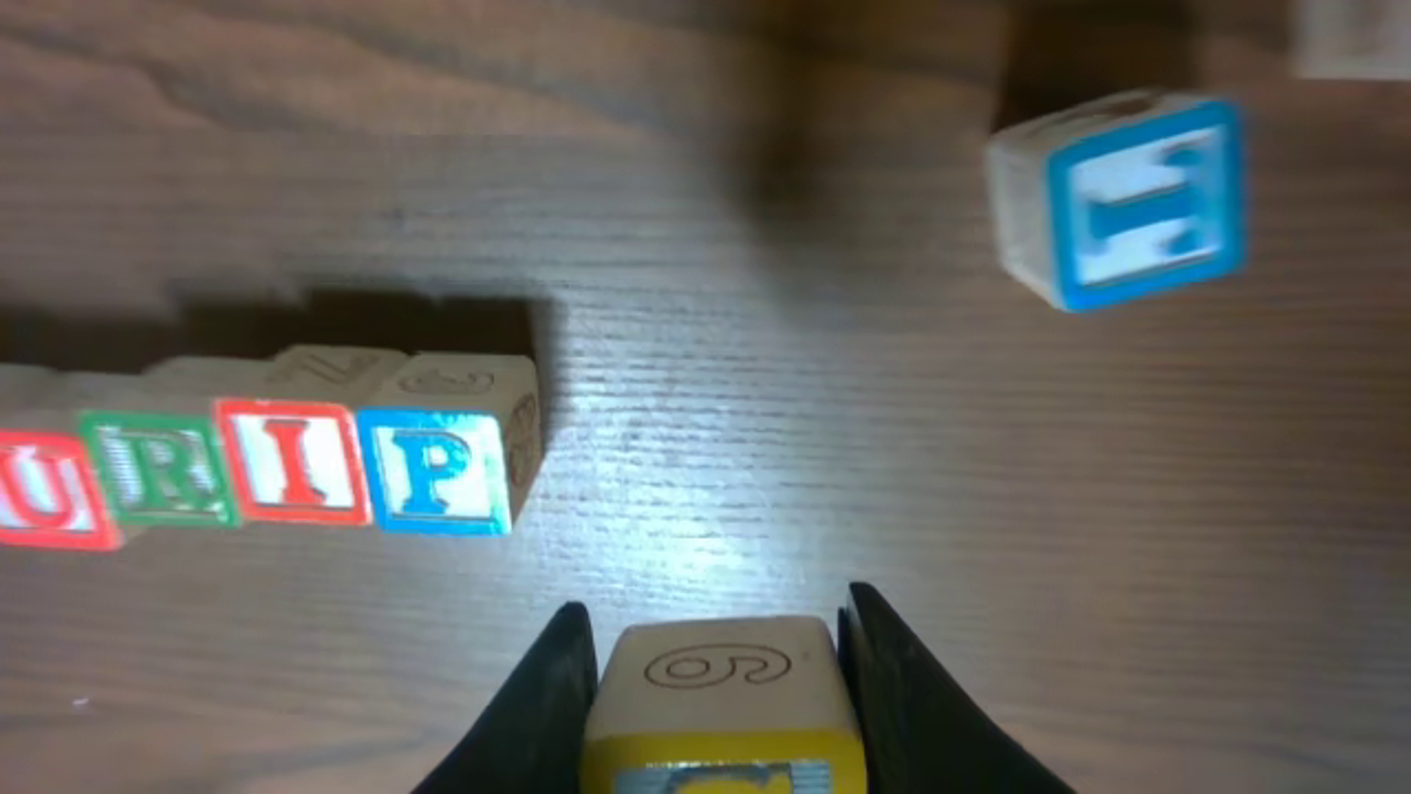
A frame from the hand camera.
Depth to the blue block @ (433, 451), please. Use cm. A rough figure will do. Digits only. 15
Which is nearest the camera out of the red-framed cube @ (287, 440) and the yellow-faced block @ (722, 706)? yellow-faced block
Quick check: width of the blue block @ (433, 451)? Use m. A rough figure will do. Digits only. 0.03
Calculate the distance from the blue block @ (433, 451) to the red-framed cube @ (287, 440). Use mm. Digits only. 31
